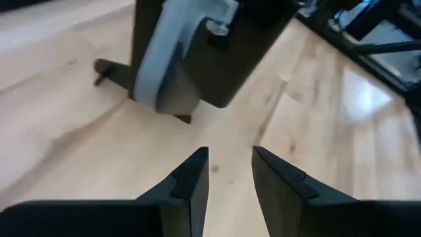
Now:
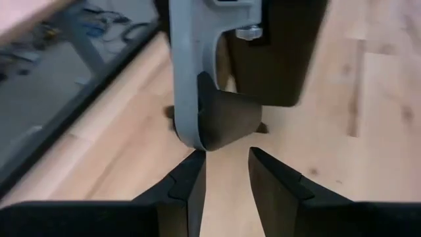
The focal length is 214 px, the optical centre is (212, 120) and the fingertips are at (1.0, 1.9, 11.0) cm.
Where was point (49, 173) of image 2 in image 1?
out of view
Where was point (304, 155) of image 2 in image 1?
[215, 152]
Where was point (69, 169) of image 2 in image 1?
out of view
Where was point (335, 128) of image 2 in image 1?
[243, 140]
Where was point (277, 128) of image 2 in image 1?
[201, 122]
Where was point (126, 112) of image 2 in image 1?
[47, 45]
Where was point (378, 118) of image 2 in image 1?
[274, 144]
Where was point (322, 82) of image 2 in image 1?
[247, 101]
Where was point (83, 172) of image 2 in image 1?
out of view
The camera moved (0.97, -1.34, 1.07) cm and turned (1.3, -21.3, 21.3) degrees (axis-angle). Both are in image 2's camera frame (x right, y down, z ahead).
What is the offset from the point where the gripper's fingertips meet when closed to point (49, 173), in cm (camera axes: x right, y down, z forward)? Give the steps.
Same point in image 1: out of view, so can't triangulate
Depth by eye: about 26.5 cm
Right of the camera: about -20.4 cm
Down from the camera: about 6.6 cm
From the fingertips = (right, down, depth) - fingertips = (-20.4, 6.6, 26.5) - (1.0, 1.9, 11.0) = (-21.4, 4.7, 15.5) cm
Between the fingers? no
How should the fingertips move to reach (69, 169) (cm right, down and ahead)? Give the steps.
Same point in image 1: out of view, so can't triangulate
Depth by eye: about 26.5 cm
Right of the camera: about -17.9 cm
Down from the camera: about 6.1 cm
From the fingertips = (right, down, depth) - fingertips = (-17.9, 6.1, 26.5) - (1.0, 1.9, 11.0) = (-18.9, 4.2, 15.5) cm
Between the fingers? no
